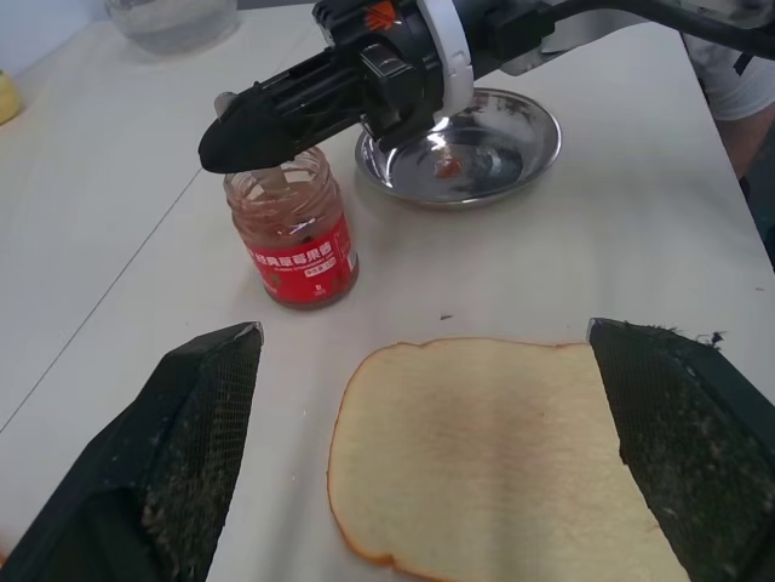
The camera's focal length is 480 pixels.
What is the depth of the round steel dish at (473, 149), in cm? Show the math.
Real size ≈ 13.3 cm
Edges: (376, 187), (554, 118)
Size in the image = √((554 - 376)² + (187 - 118)²) = 191 px
Distance from the camera = focal length × real size / size in the image = 480 × 13.3 / 191 = 33.4 cm
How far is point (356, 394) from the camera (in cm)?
23.5
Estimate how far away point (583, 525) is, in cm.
18.3
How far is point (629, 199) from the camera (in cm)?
30.5
